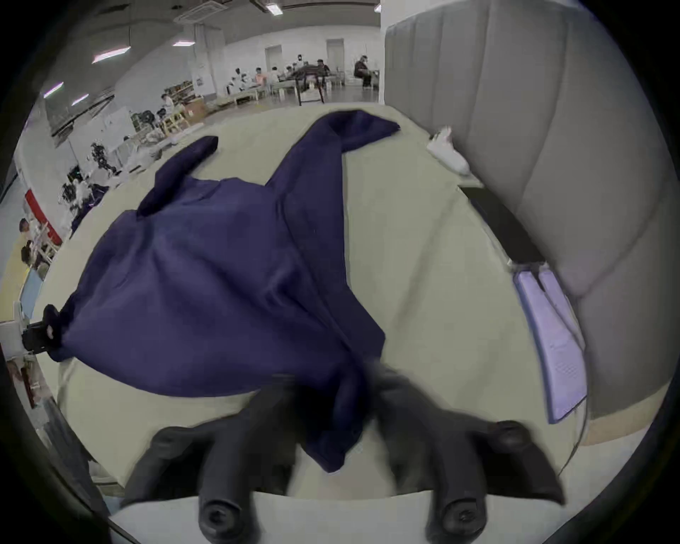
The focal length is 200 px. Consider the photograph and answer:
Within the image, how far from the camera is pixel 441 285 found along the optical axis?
0.17m

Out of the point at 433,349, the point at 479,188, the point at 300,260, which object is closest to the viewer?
the point at 433,349

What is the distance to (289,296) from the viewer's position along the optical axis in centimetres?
15.4

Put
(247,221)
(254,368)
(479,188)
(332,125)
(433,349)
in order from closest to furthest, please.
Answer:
(254,368)
(433,349)
(247,221)
(479,188)
(332,125)

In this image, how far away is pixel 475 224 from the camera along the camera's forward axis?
0.22 metres

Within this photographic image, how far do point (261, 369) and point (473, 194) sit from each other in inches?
13.30

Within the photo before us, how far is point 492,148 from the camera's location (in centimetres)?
22.0

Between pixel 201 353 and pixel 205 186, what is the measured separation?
10.43 inches

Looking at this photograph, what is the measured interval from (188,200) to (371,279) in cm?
28.7

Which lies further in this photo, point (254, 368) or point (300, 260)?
point (300, 260)

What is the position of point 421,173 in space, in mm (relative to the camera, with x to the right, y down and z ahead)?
(131, -159, 283)

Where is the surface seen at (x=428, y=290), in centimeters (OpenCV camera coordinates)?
(7.9, 1.6, 16.9)

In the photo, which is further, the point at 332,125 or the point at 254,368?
the point at 332,125

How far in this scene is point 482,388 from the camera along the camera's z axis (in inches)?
4.64

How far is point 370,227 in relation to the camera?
0.21 metres

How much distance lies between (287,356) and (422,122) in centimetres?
60.4

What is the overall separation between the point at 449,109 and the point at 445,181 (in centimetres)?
20.6

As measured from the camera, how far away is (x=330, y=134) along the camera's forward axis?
12.21 inches

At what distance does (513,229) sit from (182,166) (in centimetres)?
57.3

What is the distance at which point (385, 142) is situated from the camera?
359 mm

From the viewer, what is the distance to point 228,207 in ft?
0.67

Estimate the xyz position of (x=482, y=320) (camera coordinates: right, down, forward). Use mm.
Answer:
(128, 43, 150)
